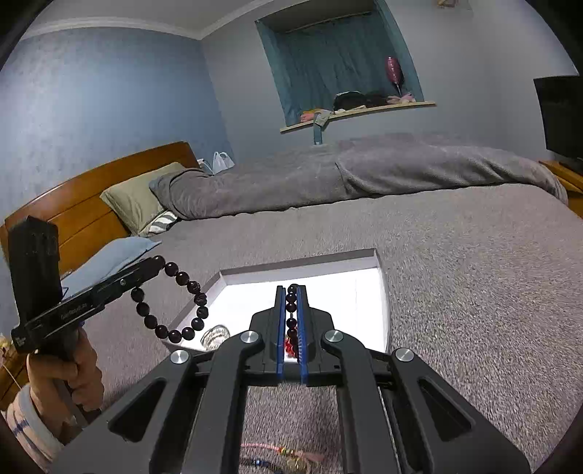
greater camera distance (pixel x=372, y=217, pixel x=330, y=66)	Pixel x=330, y=66.
pixel x=297, y=82 depth (from camera)	2.11 m.
depth to pixel x=409, y=232	0.39 m.
pixel x=409, y=303 distance to camera	0.24 m.
viewer distance to pixel x=243, y=128	2.28 m.
pixel x=205, y=155 camera distance	2.03 m.
